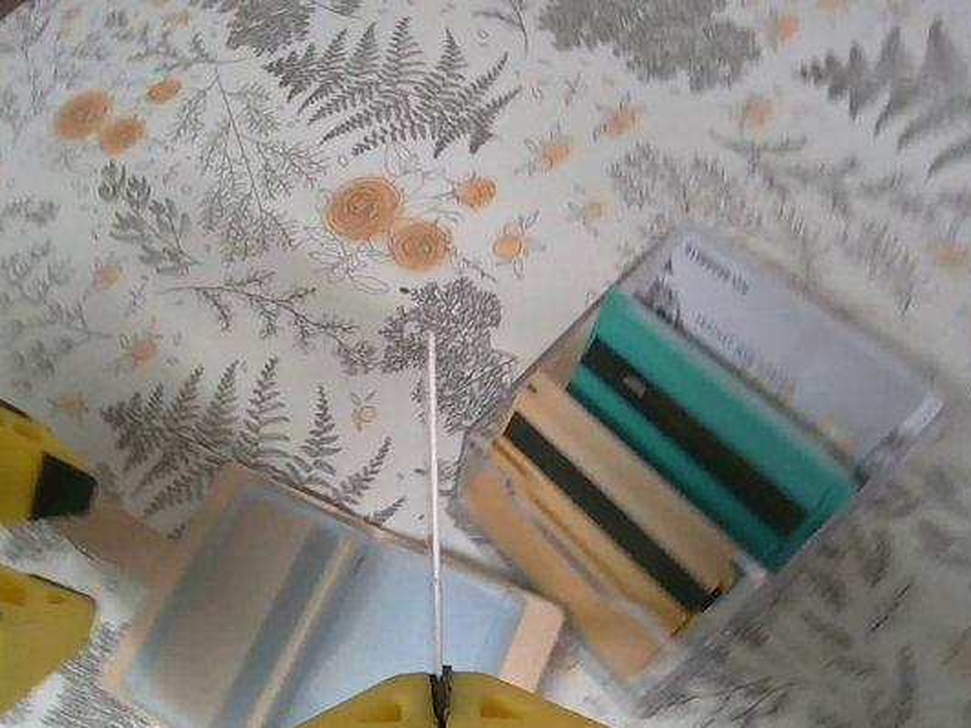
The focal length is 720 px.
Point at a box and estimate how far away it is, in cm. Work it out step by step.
Pixel: (666, 467)
Opposite edges: (541, 593), (824, 310)
Apparent span = sqrt((824 - 541)**2 + (593 - 310)**2) = 400 px
Real span ~ 12.9 cm
Depth = focal length * real span / apparent span = 720 * 12.9 / 400 = 23.2 cm
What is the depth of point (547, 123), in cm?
35.7
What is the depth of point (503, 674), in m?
0.246
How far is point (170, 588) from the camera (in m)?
0.288
